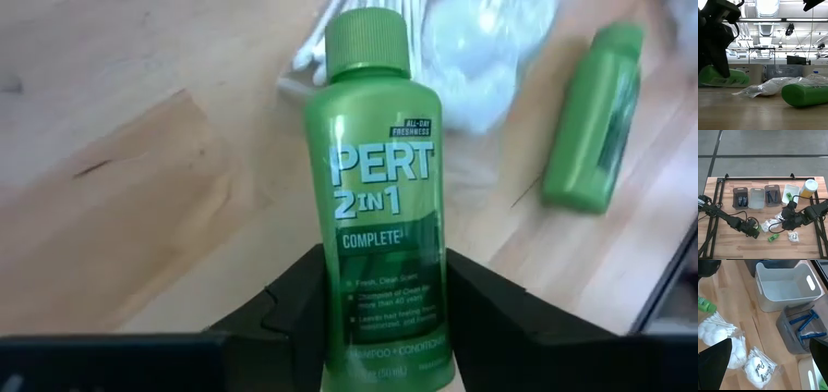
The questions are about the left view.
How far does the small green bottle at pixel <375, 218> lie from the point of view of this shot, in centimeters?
8.1
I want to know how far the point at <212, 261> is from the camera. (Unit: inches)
4.3
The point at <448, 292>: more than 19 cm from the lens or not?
no
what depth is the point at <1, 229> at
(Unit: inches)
3.4
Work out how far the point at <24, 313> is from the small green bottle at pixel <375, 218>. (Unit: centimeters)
9.2
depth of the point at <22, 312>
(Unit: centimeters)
8.9
